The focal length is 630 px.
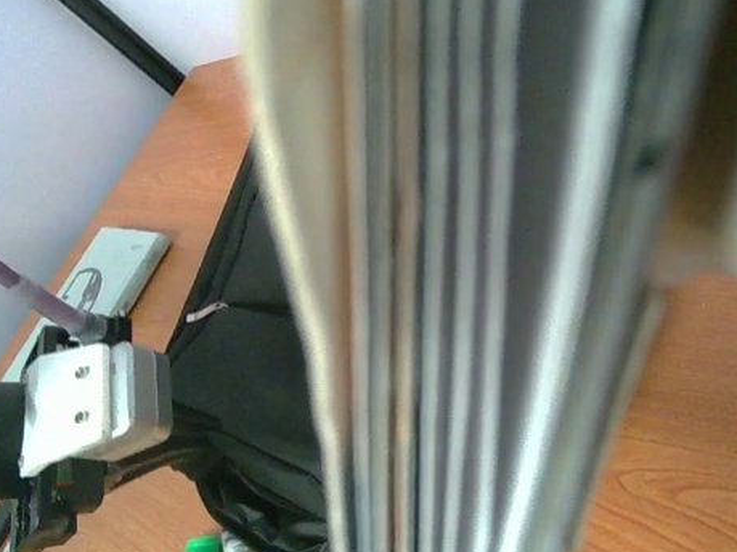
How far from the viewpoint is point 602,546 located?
277mm

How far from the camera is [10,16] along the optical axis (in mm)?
847

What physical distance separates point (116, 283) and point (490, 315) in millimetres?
674

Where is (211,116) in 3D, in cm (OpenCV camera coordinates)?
(-20.0, -20.4, 81.9)

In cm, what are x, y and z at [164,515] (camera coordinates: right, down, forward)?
(-15.0, 17.7, 47.5)

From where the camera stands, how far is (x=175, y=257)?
0.675m

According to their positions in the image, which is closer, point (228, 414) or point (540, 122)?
point (540, 122)

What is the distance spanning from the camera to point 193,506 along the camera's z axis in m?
0.461

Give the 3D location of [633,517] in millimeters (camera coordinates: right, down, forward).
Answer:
(120, 109, 274)

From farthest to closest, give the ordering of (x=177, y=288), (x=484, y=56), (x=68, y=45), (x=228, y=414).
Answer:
(x=68, y=45)
(x=177, y=288)
(x=228, y=414)
(x=484, y=56)

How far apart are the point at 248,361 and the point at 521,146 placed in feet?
1.231

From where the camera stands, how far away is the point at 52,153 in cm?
89.2

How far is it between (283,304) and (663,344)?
0.242 metres

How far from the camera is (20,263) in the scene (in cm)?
87.5

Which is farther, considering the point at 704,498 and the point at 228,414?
the point at 228,414

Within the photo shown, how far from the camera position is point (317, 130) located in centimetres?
6.7

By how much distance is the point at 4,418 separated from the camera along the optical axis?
0.988ft

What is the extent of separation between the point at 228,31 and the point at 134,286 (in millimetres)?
368

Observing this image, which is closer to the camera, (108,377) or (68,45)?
(108,377)

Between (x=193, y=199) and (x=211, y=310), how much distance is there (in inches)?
11.01

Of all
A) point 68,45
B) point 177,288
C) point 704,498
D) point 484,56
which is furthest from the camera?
point 68,45

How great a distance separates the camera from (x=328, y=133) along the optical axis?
0.220 ft

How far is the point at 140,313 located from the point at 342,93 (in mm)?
636
